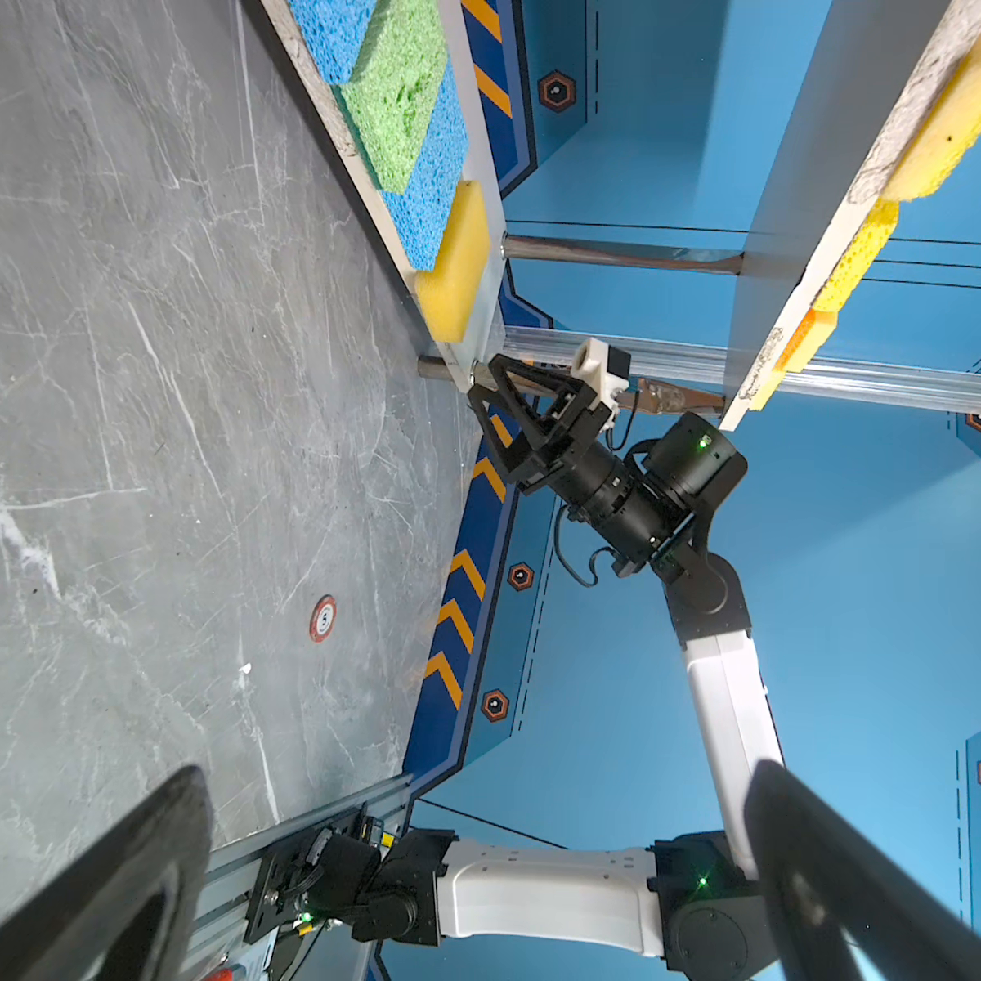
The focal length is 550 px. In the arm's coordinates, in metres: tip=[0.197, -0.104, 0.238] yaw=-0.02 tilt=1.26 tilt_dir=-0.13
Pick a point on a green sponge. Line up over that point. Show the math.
Green sponge: pixel (388, 93)
Where the gripper would land: left of the image
Offset right in the image ≈ 0.295 m
Offset up in the image ≈ 0.097 m
Image right, in the arm's axes = (cos(yaw), sin(yaw)) = (cos(-0.02), sin(-0.02)) = (1.000, -0.020)
Image up, in the arm's axes = (-sin(yaw), cos(yaw)) = (0.020, 1.000)
Move = offset right · image right + offset up · image up = 0.295 · (1.000, -0.020) + 0.097 · (0.020, 1.000) = (0.297, 0.091) m
New position = tip + move = (0.197, -0.104) + (0.297, 0.091) = (0.494, -0.013) m
Distance to move = √(0.297² + 0.091²) = 0.311 m
Lined up before the move (within 0.02 m)? 0.311 ≥ 0.02, so no
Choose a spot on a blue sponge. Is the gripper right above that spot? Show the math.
Blue sponge: pixel (421, 209)
Where the gripper would land: left of the image
Offset right in the image ≈ 0.343 m
Offset up in the image ≈ 0.033 m
Image right, in the arm's axes = (cos(yaw), sin(yaw)) = (cos(-0.02), sin(-0.02)) = (1.000, -0.020)
Image up, in the arm's axes = (-sin(yaw), cos(yaw)) = (0.020, 1.000)
Move = offset right · image right + offset up · image up = 0.343 · (1.000, -0.020) + 0.033 · (0.020, 1.000) = (0.344, 0.026) m
New position = tip + move = (0.197, -0.104) + (0.344, 0.026) = (0.541, -0.078) m
Distance to move = √(0.344² + 0.026²) = 0.345 m
Lined up (within 0.02 m)? 0.345 ≥ 0.02, so no
